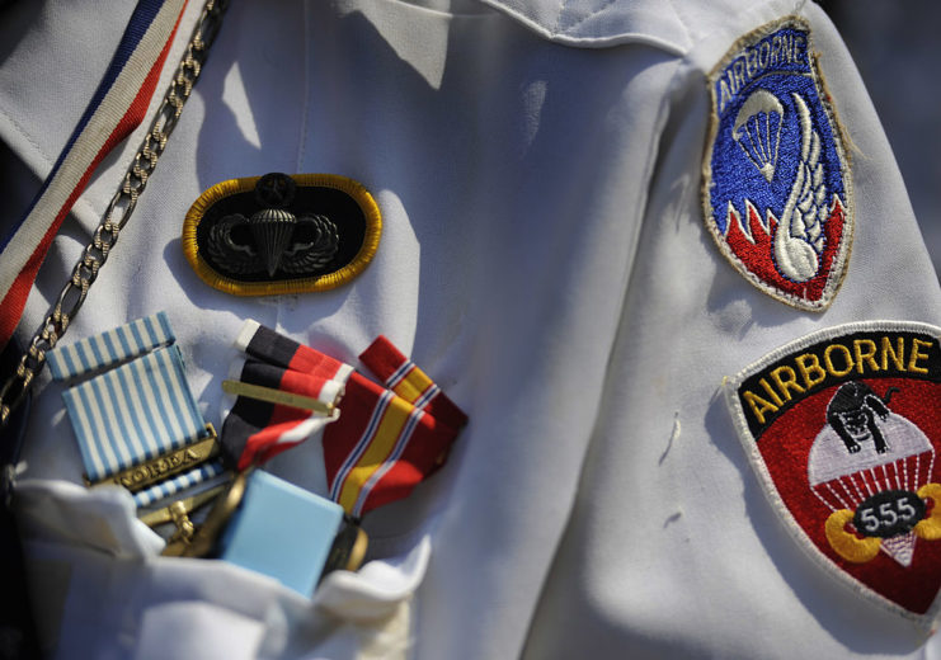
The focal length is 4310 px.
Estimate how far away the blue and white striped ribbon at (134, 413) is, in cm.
123.4
